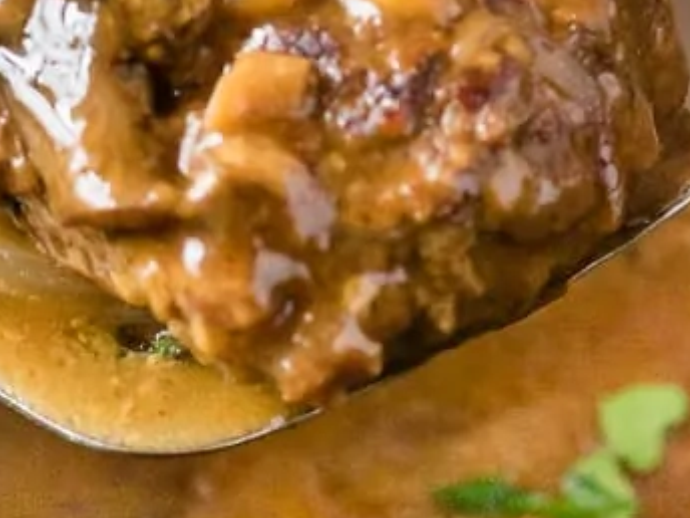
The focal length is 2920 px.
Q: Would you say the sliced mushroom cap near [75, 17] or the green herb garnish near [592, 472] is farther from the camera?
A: the green herb garnish
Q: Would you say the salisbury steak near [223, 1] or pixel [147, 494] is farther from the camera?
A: pixel [147, 494]
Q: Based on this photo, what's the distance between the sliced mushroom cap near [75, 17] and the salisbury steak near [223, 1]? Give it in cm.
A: about 1.5 cm
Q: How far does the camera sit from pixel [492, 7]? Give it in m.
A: about 0.276 m
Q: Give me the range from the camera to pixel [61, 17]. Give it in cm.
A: about 27.3 cm
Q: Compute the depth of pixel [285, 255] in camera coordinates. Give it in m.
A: about 0.271 m
